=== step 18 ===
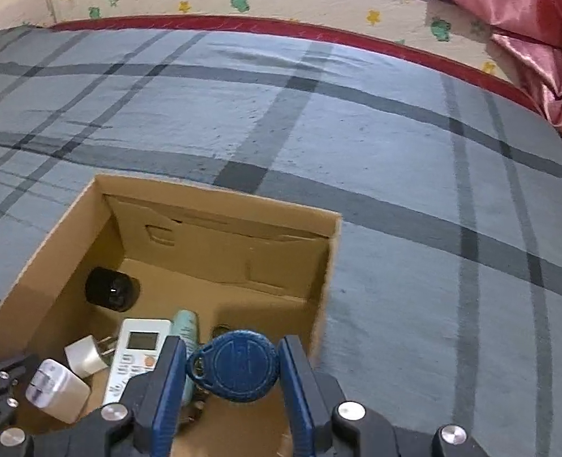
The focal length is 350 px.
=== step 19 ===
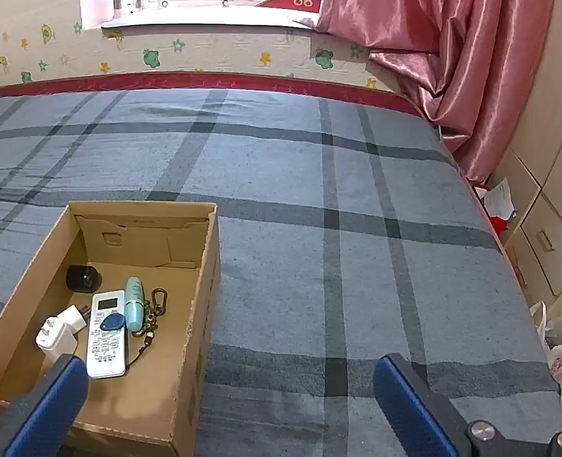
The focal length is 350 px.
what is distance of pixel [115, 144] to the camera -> I'd estimate 29.6 in.
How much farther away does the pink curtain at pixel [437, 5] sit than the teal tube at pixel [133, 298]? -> Around 24.9 in deeper.
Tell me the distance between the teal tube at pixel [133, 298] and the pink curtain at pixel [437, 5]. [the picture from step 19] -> Somewhere around 55.2 in.
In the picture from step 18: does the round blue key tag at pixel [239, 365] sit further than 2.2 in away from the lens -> Yes.
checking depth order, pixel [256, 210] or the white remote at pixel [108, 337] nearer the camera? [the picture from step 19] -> Going with the white remote at pixel [108, 337].
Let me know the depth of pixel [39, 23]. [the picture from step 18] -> Its depth is about 44.0 in.
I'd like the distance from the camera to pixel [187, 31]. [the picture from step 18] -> That's 31.9 in.
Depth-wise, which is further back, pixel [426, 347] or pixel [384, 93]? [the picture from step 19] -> Pixel [384, 93] is further.
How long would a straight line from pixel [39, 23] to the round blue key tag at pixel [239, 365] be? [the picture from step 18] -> They're about 70.1 in apart.
